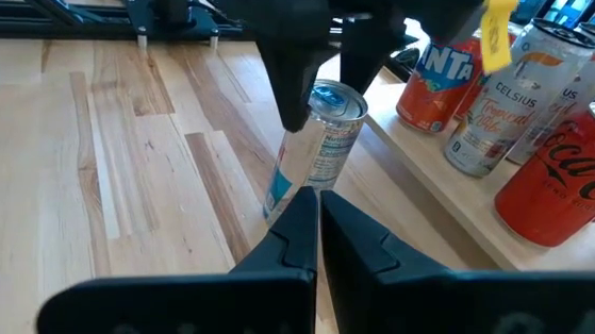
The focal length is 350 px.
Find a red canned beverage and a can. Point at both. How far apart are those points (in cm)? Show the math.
Red canned beverage: at (443, 74), depth ≈ 36.6 cm
Can: at (552, 50), depth ≈ 28.4 cm
Gap in the image plane ≈ 5.6 cm
Depth gap = 36.6 - 28.4 = 8.2 cm
Straight-line distance = √(gap in the image plane² + depth gap²) = √(5.6² + 8.2²) = 9.9 cm
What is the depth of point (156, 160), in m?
0.346
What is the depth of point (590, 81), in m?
0.333
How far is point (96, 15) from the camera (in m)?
0.515
